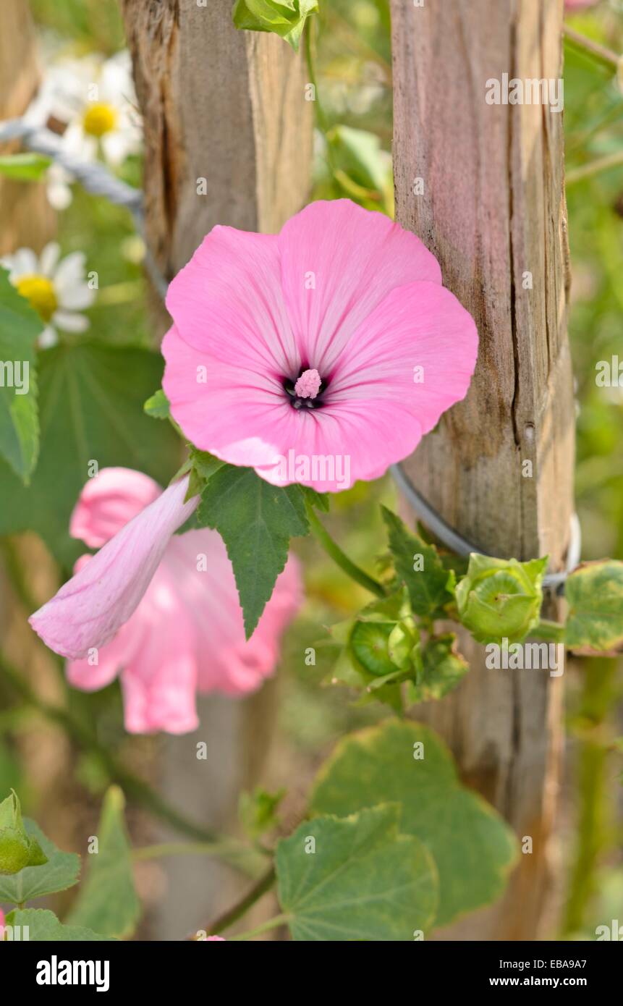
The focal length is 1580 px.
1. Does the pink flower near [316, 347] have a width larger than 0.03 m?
yes
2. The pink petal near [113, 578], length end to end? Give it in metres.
0.047 m
